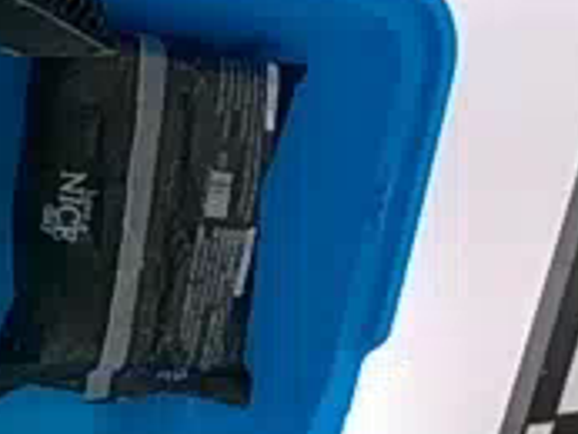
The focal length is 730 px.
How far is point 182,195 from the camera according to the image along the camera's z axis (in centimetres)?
22.8

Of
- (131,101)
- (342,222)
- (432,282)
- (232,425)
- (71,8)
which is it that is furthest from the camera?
(432,282)

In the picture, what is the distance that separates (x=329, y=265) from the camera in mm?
248

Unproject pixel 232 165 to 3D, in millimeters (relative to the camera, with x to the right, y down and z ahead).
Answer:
(-17, -16, 233)

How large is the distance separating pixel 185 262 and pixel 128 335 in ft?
0.095

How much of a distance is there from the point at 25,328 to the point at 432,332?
207 mm

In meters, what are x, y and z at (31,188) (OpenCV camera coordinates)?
(-0.076, -0.008, 0.228)

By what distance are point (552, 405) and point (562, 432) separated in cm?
11.4

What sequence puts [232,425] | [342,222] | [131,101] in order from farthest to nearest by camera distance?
[232,425]
[342,222]
[131,101]

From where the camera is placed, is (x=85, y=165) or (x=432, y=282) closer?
(x=85, y=165)

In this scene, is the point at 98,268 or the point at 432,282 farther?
the point at 432,282

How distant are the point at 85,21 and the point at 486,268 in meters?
0.262

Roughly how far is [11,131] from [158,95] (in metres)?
0.055

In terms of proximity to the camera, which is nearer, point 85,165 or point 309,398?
point 85,165

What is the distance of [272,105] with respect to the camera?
0.784 feet

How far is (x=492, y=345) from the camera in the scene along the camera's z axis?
394mm

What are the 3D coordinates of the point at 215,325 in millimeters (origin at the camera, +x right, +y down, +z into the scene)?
(-24, 36, 240)

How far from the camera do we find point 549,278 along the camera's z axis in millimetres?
1614

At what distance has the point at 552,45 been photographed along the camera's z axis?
1.180ft

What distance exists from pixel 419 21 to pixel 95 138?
0.104m

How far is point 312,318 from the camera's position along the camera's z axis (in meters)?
0.252

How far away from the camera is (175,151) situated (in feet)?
0.737

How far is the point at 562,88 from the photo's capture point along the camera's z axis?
14.64 inches
